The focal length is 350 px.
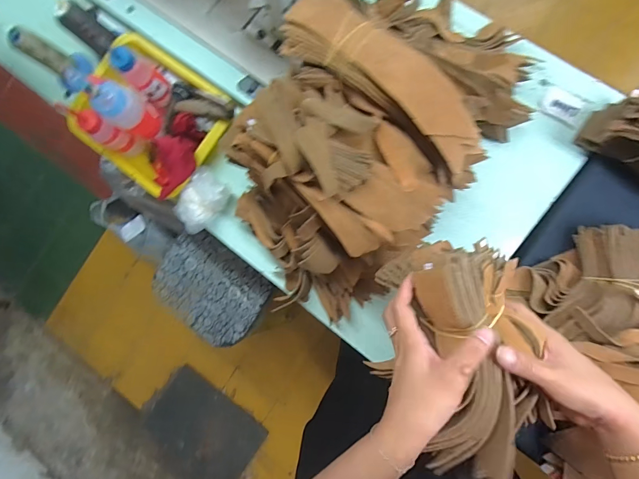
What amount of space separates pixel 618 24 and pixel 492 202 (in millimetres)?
1195

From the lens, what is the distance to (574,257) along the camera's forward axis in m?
0.47

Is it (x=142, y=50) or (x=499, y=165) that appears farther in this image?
(x=142, y=50)

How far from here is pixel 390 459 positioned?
271mm

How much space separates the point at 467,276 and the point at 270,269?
1.105 feet

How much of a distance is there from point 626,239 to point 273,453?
1.33 m

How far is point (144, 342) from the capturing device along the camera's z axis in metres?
1.40

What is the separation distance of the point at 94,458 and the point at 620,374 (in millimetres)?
1811

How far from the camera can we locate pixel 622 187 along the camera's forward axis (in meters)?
0.48

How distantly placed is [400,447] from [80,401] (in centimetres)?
163.6

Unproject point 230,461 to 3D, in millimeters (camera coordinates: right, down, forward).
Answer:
(-339, 850, 1325)

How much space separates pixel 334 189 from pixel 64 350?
165.9 centimetres

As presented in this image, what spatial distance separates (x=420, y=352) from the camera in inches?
11.93

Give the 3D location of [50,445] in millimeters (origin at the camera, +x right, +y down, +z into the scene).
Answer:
(-1105, 847, 1424)

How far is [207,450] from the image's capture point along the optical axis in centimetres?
133.5

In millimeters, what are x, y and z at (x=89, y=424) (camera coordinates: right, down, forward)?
(-950, 763, 1426)

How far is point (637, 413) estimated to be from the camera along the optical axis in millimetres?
292

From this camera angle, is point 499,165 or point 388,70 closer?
point 388,70

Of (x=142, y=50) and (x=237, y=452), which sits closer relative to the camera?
(x=142, y=50)

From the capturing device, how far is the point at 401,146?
1.200 ft

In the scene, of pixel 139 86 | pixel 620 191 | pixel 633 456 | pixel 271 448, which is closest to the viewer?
pixel 633 456

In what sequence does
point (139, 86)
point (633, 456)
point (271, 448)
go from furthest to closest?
point (271, 448) → point (139, 86) → point (633, 456)

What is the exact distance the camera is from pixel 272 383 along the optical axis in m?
1.36
